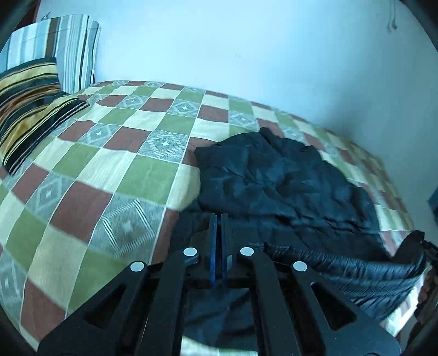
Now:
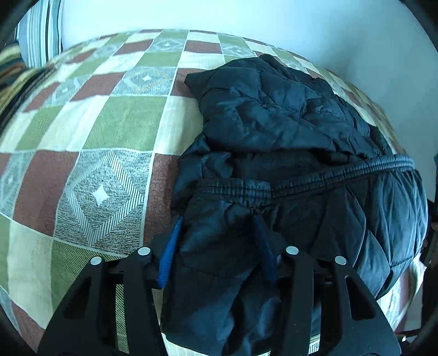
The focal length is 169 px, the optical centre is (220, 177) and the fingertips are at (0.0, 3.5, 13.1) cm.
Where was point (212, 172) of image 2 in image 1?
[200, 225]
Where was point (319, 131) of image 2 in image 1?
[284, 201]
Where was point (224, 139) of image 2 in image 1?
[209, 205]
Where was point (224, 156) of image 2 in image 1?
[209, 215]
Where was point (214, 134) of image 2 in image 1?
[204, 201]
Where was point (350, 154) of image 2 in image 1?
[312, 219]
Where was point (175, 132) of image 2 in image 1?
[181, 194]
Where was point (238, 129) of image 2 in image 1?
[220, 199]
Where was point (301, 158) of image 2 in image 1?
[263, 222]
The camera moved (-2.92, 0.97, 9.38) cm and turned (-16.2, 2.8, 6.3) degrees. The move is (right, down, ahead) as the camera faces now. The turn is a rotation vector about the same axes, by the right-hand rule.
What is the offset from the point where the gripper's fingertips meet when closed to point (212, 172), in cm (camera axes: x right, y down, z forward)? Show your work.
Same point in image 1: (200, 225)
Lens distortion: small
Corrected for the turn = (200, 225) rotated by (16.2, -2.8, -6.3) degrees = (195, 178)
Shift in x = 195 - 212 = -17 px
Pixels from centre = 195 - 220 = -25 px
Depth = (focal length × move right - pixels from centre × move ahead) / shift = (169 × (-2.92) - (-25) × 9.38) / (-17) = (-493.48 - (-234.5)) / (-17) = -258.98 / (-17) = 15.2 cm
Right of the camera = (x - centre x) × depth / focal length = (212 - 220) × 15.2 / 169 = -0.7 cm
Down from the camera = (y - centre y) × depth / focal length = (172 - 177) × 15.2 / 169 = -0.4 cm
Offset = (right, down, depth) - fingertips = (-0.7, -0.4, 15.2) - (0.0, 3.5, 13.1) = (-0.7, -3.9, 2.1) cm
Would closing now pinch that exact spot? no
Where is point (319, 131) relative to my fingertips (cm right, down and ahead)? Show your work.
Same point in image 1: (284, 201)
Lens distortion: too large to triangulate
Estimated depth ≈ 18.1 cm
Right of the camera ≈ 12.5 cm
Down from the camera ≈ -5.9 cm
Offset = (right, down, depth) - fingertips = (12.5, -5.9, 18.1) - (0.0, 3.5, 13.1) = (12.5, -9.4, 5.0) cm
Would closing now pinch that exact spot? no
